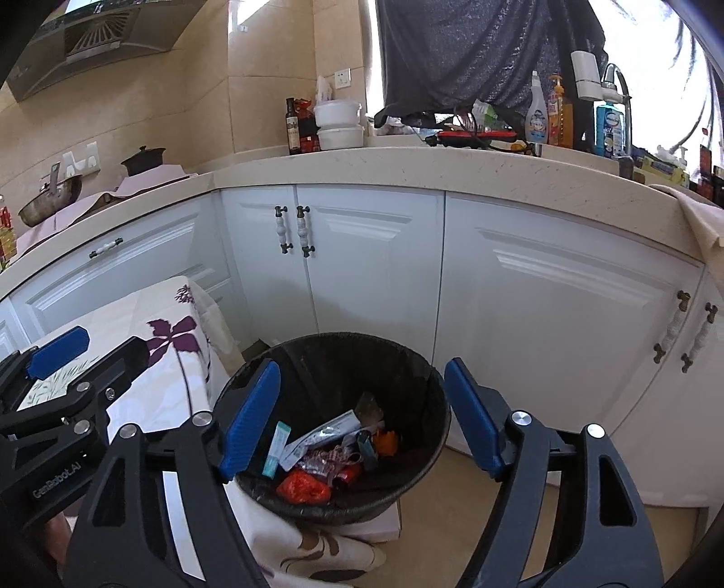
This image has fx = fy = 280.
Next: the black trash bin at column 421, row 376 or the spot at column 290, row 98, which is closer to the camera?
The black trash bin at column 421, row 376 is closer.
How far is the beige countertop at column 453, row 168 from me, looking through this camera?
Around 33.1 centimetres.
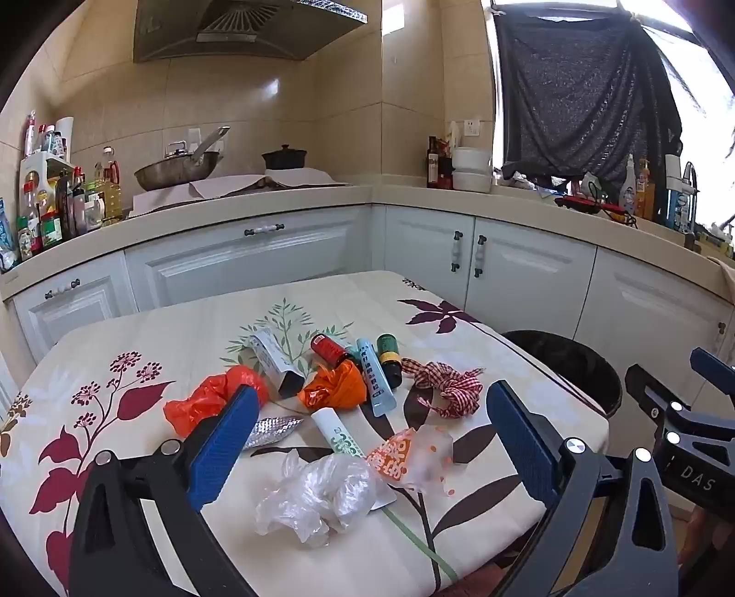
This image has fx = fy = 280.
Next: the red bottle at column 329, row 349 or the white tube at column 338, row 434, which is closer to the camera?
The white tube is closer.
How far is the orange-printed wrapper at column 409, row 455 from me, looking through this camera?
Around 16.9 centimetres.
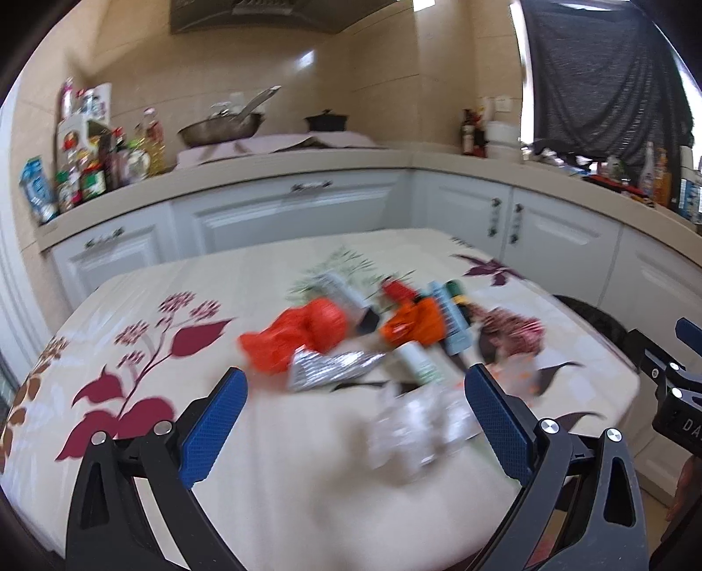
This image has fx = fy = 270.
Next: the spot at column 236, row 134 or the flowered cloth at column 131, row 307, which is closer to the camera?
The flowered cloth at column 131, row 307 is closer.
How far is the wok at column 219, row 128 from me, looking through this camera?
Around 64.7 centimetres.
